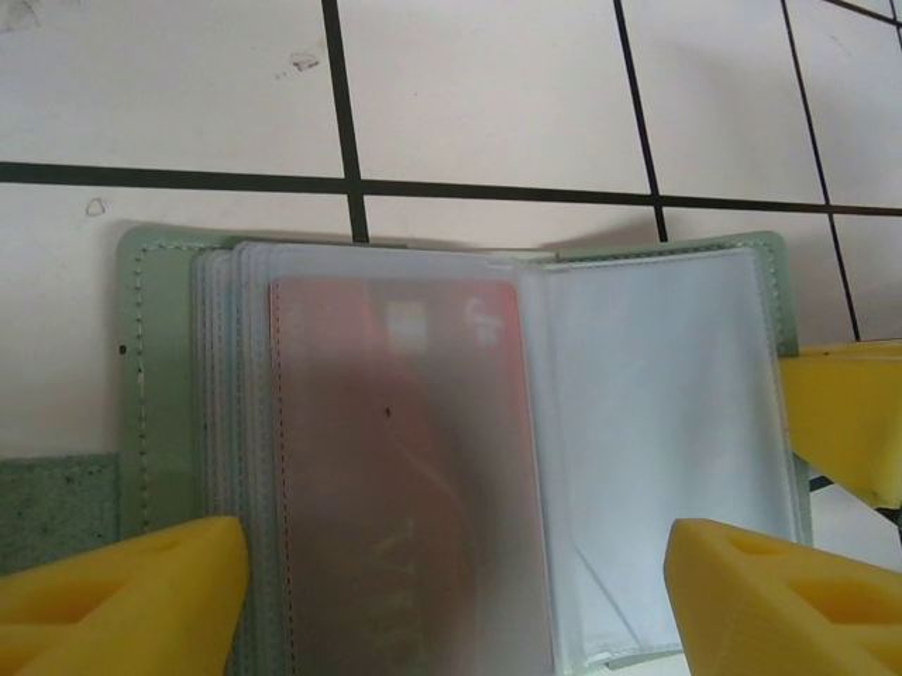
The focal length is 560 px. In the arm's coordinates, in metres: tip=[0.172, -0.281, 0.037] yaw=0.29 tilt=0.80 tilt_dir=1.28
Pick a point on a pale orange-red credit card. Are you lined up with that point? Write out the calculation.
Pale orange-red credit card: at (402, 465)
Going straight down, the gripper lands at: (416, 531)
Offset right in the picture: about -0.004 m
Offset up in the picture: about 0.013 m
Picture right, in the arm's axes = (cos(yaw), sin(yaw)) = (cos(0.29), sin(0.29)) = (0.958, 0.286)
Picture up, in the arm's axes = (-sin(yaw), cos(yaw)) = (-0.286, 0.958)
Move = offset right * picture right + offset up * picture up = -0.004 * (0.958, 0.286) + 0.013 * (-0.286, 0.958) = (-0.008, 0.011) m
Target = tip + move = (0.172, -0.281) + (-0.008, 0.011) = (0.164, -0.270) m
Length of the move = sqrt((-0.008)^2 + 0.011^2) = 0.014 m
Lined up (within 0.02 m)? 0.014 < 0.02, so yes
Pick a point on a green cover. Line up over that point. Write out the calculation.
Green cover: at (152, 409)
Going straight down, the gripper lands at: (416, 531)
Offset right in the picture: about -0.047 m
Offset up in the picture: about 0.023 m
Picture right, in the arm's axes = (cos(yaw), sin(yaw)) = (cos(0.29), sin(0.29)) = (0.958, 0.286)
Picture up, in the arm's axes = (-sin(yaw), cos(yaw)) = (-0.286, 0.958)
Move = offset right * picture right + offset up * picture up = -0.047 * (0.958, 0.286) + 0.023 * (-0.286, 0.958) = (-0.052, 0.009) m
Target = tip + move = (0.172, -0.281) + (-0.052, 0.009) = (0.120, -0.272) m
Length of the move = sqrt((-0.052)^2 + 0.009^2) = 0.053 m
Lined up to begin with (within 0.02 m)? 0.053 >= 0.02, so no
